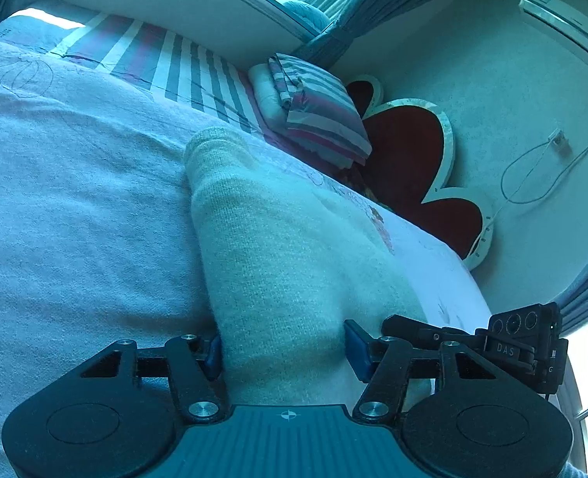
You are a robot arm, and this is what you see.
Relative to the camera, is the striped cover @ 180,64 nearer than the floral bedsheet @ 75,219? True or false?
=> False
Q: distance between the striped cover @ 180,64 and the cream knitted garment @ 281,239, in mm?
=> ~1244mm
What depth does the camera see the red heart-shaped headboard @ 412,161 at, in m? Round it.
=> ~1.38m
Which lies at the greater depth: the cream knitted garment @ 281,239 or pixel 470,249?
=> Pixel 470,249
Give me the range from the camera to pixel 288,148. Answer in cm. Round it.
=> ~117cm
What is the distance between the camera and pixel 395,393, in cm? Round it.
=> ~7cm
